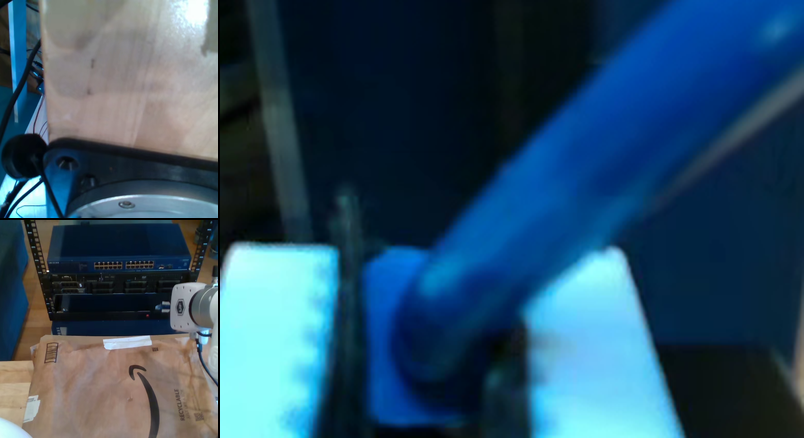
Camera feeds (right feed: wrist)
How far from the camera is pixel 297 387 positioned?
85 mm

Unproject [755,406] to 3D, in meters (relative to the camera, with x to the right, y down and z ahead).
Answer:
(0.016, 0.013, 0.086)

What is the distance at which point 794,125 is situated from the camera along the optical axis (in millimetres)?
356

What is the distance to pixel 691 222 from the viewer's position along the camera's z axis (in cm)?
40.2

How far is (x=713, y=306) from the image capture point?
407 millimetres

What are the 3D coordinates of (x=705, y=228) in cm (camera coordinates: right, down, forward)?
(6.1, 0.3, 39.8)

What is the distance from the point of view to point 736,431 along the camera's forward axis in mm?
82

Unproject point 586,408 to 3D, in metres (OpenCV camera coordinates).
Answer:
(0.005, 0.013, 0.084)

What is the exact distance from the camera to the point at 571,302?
98mm

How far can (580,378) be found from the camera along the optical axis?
0.09 metres

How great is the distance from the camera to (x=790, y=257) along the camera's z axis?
14.79 inches

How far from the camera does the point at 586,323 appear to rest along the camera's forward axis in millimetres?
95
